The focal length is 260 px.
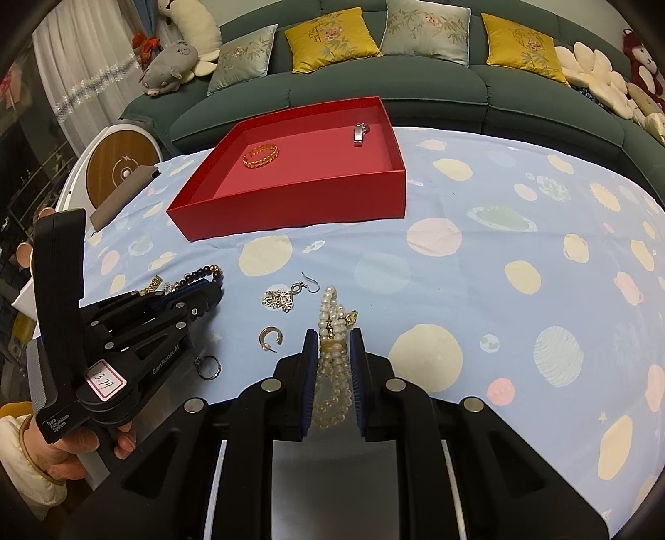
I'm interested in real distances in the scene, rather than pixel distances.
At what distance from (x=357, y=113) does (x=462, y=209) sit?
24.5 centimetres

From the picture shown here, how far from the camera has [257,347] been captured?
17.3 cm

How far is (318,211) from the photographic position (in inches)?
8.86

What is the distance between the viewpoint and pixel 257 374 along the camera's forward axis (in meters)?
0.160

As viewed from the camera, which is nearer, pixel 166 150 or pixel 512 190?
pixel 512 190

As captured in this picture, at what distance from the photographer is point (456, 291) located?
0.169 meters

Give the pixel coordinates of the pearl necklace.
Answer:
(331,333)

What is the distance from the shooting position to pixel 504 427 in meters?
0.051

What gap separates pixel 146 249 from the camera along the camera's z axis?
282mm

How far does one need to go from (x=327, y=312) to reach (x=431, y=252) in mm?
107

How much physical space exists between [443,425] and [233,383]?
0.145 meters

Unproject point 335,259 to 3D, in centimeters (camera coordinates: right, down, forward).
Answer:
(0.2, -0.8, 20.7)

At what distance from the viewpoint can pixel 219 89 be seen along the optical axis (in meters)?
1.050

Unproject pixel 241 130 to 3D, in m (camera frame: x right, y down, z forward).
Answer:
(-0.155, -0.236, 0.369)

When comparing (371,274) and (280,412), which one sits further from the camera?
(371,274)

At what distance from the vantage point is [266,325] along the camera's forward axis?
182 millimetres

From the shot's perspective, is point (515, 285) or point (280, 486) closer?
point (280, 486)

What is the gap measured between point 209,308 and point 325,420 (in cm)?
14.6
